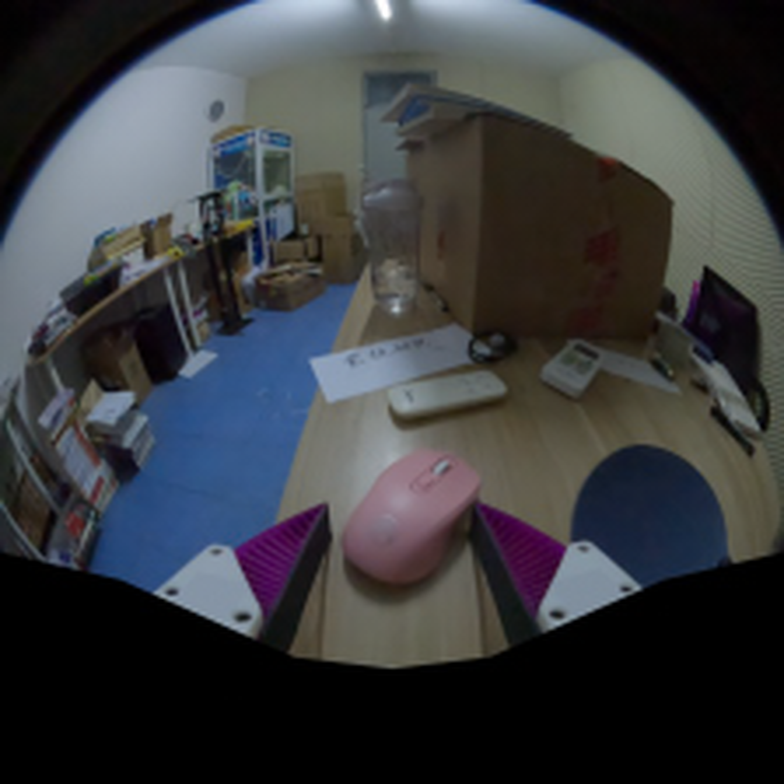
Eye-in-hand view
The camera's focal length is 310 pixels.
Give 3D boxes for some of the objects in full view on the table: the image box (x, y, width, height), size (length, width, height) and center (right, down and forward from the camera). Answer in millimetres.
- pink computer mouse: [343, 448, 137, 136], [83, 53, 50], [12, 82, 173] mm

